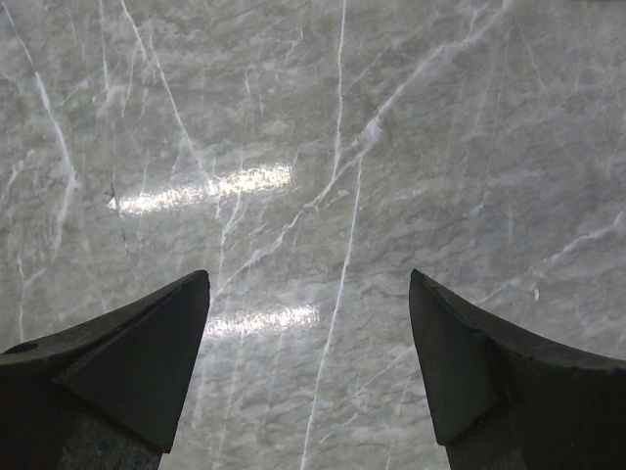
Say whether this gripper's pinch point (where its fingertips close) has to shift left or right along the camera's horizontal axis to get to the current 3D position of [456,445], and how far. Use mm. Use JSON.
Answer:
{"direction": "right", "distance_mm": 40}

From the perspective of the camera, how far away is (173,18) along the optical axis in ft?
1.008

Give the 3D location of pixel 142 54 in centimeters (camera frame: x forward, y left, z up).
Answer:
(31.4, 14.7, 14.7)

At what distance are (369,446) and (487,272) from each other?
0.186 meters

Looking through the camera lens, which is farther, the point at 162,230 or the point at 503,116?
the point at 162,230

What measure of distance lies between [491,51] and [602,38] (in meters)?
0.077

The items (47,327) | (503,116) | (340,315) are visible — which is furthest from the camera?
(47,327)

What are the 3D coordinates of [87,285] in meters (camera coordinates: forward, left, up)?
(0.349, 0.214, -0.048)

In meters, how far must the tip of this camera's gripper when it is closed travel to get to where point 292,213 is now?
0.175

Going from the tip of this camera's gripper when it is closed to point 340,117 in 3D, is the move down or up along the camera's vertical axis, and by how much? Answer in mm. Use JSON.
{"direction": "up", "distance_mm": 110}

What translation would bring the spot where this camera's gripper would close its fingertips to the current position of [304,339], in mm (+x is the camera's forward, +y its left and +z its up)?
(185, 9, -74)

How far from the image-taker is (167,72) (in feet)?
1.031

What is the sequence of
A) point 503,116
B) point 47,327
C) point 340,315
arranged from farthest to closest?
point 47,327
point 340,315
point 503,116

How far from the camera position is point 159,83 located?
31.6cm

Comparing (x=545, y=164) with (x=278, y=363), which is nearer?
(x=545, y=164)

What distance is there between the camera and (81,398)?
0.238ft

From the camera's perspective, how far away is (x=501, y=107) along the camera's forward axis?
0.291 m

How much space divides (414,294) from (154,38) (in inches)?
11.83

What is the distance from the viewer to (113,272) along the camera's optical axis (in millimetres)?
345

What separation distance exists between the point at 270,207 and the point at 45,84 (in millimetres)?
222

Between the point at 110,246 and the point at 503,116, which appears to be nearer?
the point at 503,116

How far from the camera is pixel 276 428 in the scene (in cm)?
34.9

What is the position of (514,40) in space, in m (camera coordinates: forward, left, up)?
(0.283, -0.144, 0.143)

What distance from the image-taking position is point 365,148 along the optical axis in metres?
0.306

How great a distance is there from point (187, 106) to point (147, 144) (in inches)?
1.89

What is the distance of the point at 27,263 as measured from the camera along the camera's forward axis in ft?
1.158

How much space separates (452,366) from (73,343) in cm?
8.9
